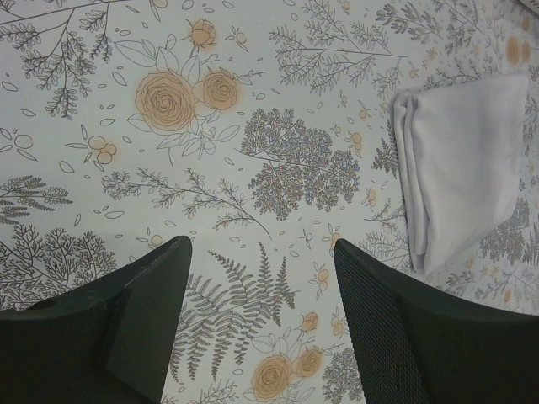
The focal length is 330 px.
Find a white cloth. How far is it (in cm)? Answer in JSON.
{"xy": [457, 132], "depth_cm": 36.8}
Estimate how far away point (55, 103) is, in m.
0.186
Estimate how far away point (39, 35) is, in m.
0.180
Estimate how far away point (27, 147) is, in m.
0.181
